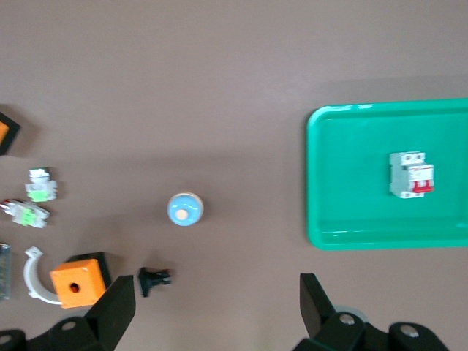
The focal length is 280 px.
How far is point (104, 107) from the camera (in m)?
0.519
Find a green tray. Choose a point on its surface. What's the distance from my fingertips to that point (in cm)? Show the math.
Where the fingertips would meet: at (217, 279), depth ≈ 16.4 cm
Green tray: at (355, 213), depth ≈ 54.0 cm
Ahead = object depth - fingertip depth = 54.0 - 16.4 = 37.6 cm
Right of the fingertips ≈ 23.9 cm
Down from the fingertips ≈ 1.2 cm
Total distance = √(ahead² + right² + down²) = √(37.6² + 23.9² + 1.2²) = 44.6 cm
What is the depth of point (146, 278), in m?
0.558
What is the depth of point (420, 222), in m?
0.537
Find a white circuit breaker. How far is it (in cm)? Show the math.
Position in the image: (412, 175)
Opposite edges: (411, 152), (411, 197)
Size in pixels = 197 - 152 = 45 px
Real size ≈ 7.6 cm
Depth = focal length · real size / size in pixels = 280 · 7.6 / 45 = 47.3 cm
